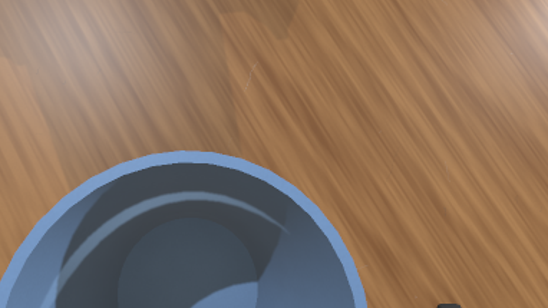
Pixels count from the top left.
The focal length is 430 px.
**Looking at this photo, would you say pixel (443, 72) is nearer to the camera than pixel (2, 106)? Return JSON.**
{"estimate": false}

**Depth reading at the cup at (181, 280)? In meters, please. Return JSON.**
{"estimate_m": 0.177}

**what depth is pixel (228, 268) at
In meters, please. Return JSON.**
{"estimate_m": 0.181}

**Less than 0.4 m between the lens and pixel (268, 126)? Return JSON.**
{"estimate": true}

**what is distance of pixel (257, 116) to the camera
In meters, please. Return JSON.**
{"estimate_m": 0.197}

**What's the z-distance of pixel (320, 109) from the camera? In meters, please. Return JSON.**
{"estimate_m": 0.203}

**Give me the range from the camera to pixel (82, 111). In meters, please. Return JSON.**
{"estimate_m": 0.183}

